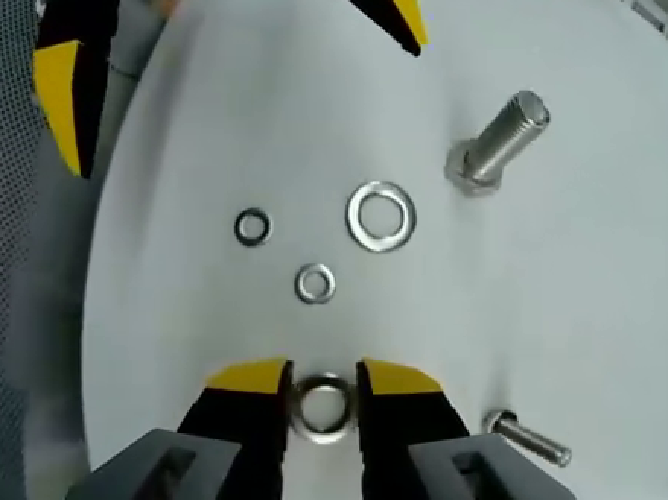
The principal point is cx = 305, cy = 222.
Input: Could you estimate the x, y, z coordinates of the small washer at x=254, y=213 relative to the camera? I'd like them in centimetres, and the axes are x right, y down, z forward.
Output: [-2.7, -0.4, 15.7]
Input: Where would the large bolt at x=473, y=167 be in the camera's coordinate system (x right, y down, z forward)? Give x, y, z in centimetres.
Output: [8.0, -2.7, 14.4]
